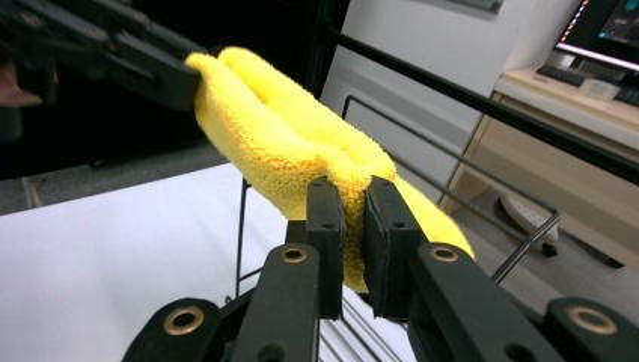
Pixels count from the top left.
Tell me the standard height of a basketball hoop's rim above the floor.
10 feet (about 3.05 metres)
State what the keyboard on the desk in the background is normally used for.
Typing on a computer
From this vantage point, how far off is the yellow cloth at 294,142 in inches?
5.0 in.
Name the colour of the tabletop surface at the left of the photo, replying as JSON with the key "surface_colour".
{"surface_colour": "white"}
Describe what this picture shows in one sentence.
A black robotic gripper holds a fuzzy yellow cloth near a black wire rack, with a white surface below and a desk with a screen in the background.
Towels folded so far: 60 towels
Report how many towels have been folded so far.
60 towels
